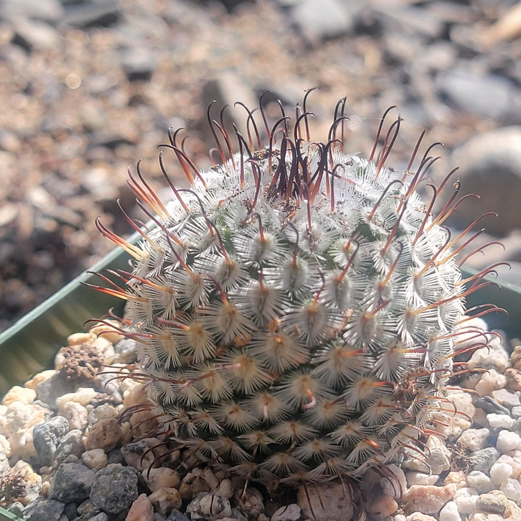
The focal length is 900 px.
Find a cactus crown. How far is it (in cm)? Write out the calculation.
Pixel: (293, 305)
Opposite edges: (283, 112), (311, 480)
Size in the image = √((311 - 283)² + (480 - 112)²) = 369 px
Real size ≈ 4.4 cm
Distance = focal length × real size / size in the image = 900 × 4.4 / 369 = 10.7 cm
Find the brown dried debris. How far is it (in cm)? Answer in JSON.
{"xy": [80, 361], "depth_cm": 13.6}
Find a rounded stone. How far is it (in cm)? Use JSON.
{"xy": [114, 489], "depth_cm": 11.7}
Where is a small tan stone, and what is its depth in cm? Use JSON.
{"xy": [428, 497], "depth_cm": 11.9}
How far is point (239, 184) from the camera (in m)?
0.116
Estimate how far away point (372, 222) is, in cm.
11.0
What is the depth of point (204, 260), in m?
0.108
